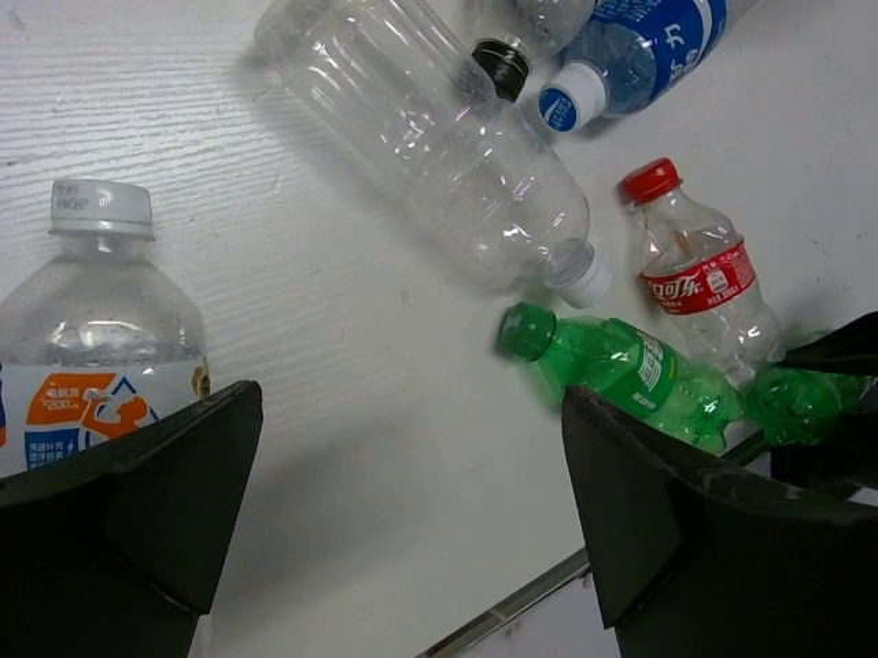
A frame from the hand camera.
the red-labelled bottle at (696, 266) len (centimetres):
15.9
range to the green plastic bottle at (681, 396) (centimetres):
31.8
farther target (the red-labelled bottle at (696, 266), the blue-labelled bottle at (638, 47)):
red-labelled bottle
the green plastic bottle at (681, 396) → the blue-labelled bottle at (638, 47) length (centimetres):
19.5
